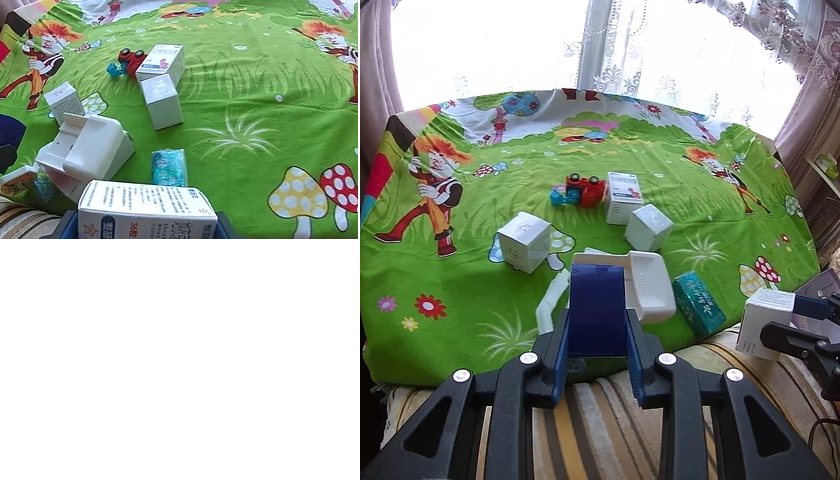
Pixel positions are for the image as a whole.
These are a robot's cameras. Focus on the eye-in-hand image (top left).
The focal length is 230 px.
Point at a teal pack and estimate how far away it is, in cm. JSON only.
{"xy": [168, 167], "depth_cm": 20.5}
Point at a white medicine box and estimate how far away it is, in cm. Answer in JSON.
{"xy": [146, 228], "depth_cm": 10.2}
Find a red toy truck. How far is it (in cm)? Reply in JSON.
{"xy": [131, 61], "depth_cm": 31.5}
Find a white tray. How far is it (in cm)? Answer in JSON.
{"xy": [86, 152], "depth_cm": 19.8}
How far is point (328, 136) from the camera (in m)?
0.200
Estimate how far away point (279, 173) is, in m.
0.200
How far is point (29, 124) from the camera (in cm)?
34.1
